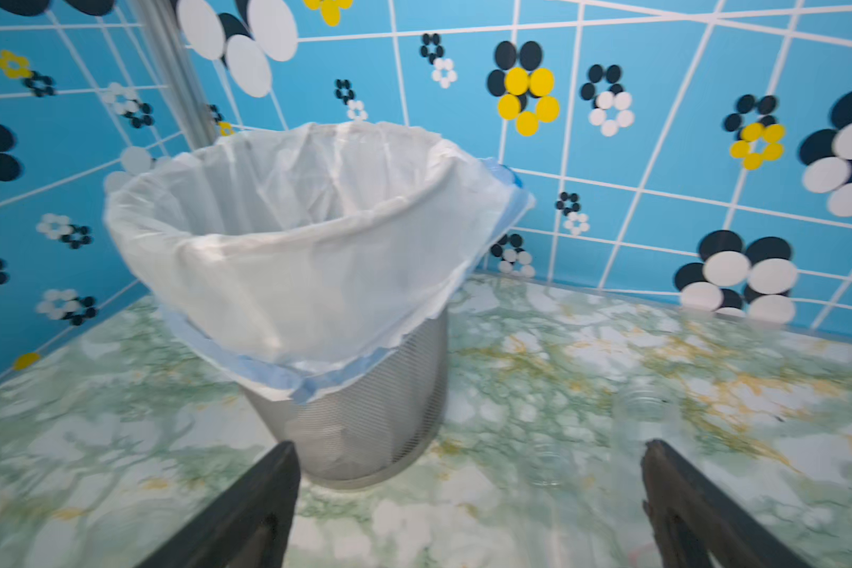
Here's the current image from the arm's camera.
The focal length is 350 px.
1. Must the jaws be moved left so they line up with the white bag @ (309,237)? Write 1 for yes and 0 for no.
1
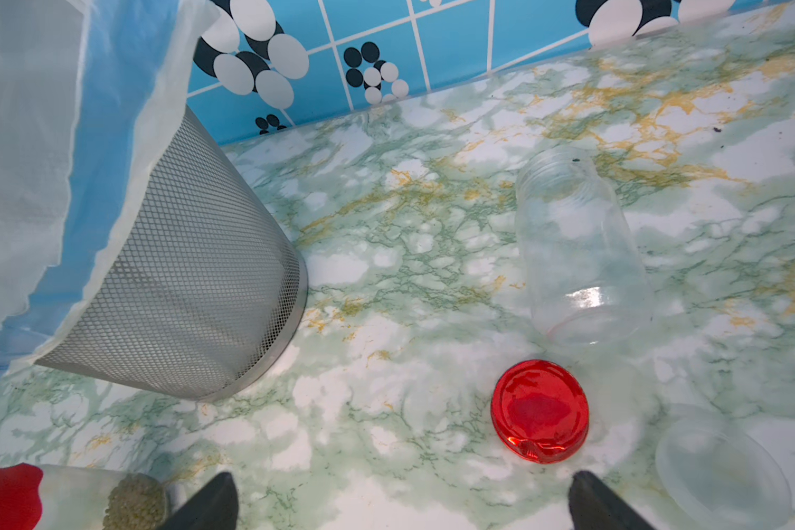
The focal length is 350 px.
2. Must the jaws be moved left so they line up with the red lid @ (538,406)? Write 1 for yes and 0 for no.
0
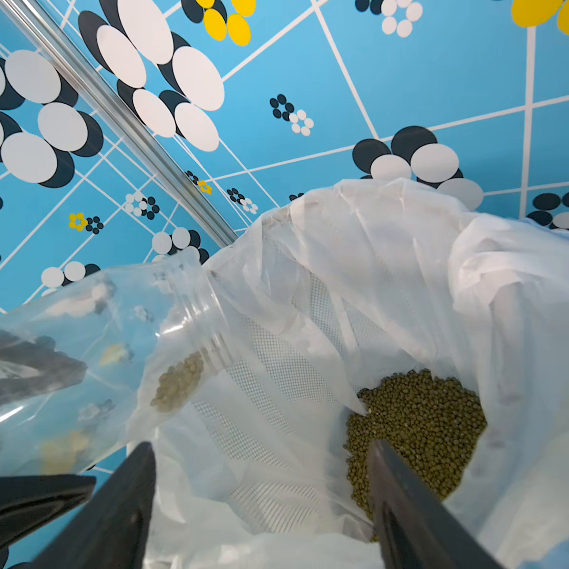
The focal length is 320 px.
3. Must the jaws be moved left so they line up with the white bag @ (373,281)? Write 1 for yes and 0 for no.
0
